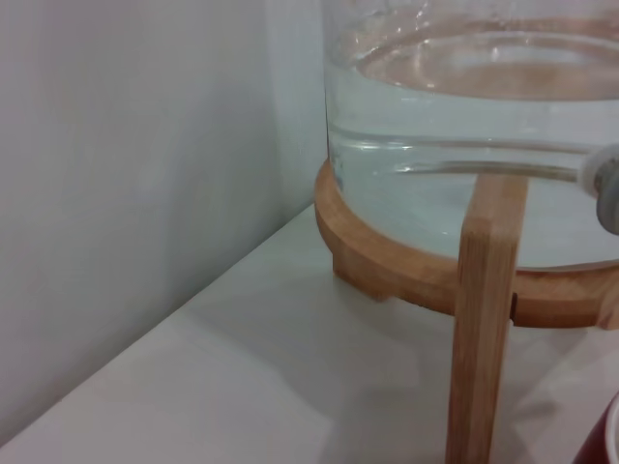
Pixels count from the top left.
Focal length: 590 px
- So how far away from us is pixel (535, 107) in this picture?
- ~17.0 cm.
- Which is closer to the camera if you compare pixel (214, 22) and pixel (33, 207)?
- Pixel (33, 207).
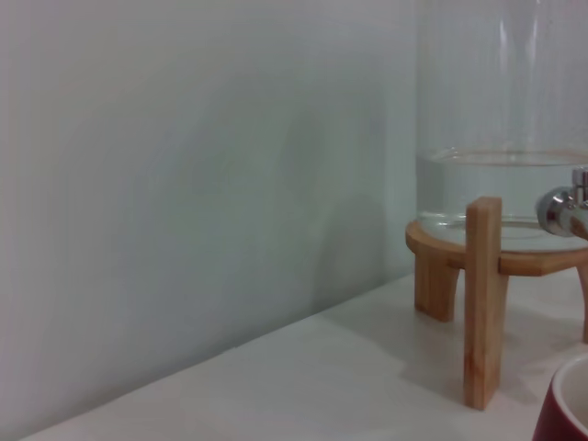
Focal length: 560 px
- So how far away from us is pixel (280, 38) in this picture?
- ~47.0 cm.
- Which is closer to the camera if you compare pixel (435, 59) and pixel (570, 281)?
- Pixel (435, 59).
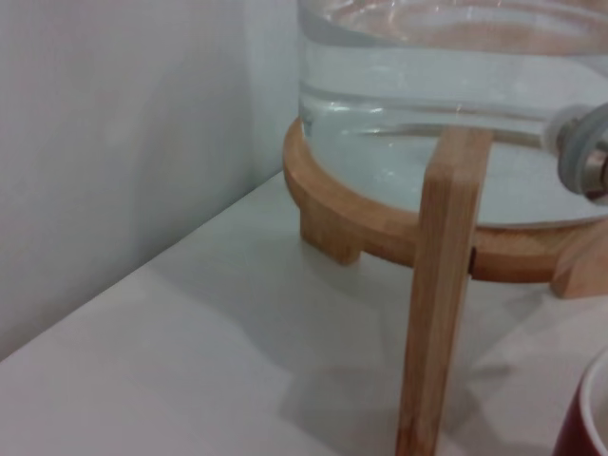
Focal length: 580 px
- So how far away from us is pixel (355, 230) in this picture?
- ~20.1 cm.
